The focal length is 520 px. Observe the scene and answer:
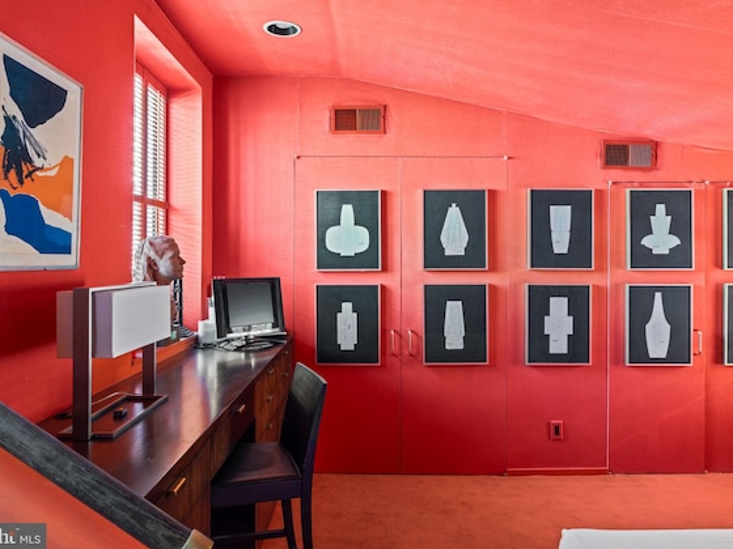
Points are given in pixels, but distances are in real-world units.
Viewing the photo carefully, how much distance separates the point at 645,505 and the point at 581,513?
470mm

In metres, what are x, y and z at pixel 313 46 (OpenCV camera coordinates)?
(-0.33, -1.43, 3.24)

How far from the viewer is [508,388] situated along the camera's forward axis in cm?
376

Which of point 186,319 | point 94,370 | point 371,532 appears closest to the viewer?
point 94,370

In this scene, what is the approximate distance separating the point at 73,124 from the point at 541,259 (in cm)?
299

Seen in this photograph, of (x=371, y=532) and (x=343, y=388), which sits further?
(x=343, y=388)

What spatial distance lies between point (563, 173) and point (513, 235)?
0.59 metres

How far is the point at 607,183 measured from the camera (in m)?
3.75

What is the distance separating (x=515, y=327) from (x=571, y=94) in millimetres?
1620

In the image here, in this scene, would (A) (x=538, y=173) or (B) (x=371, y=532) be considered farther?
(A) (x=538, y=173)

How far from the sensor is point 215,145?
12.4 feet

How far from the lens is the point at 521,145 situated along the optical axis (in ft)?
12.3

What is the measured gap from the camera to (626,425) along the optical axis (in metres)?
3.75

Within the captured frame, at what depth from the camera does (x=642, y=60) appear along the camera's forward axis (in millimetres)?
2484

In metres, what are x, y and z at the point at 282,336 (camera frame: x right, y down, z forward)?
(-0.59, 0.44, 3.64)

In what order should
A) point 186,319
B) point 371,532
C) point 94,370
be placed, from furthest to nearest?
point 186,319, point 371,532, point 94,370

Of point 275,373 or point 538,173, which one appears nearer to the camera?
point 275,373

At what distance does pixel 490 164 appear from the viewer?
3.75m

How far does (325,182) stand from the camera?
12.4ft

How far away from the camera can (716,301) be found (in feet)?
12.3

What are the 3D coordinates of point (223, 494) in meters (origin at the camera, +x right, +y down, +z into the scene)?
(-0.54, 0.83, 1.95)

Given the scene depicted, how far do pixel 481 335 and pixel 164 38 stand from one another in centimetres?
275

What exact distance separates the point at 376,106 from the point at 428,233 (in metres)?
1.00
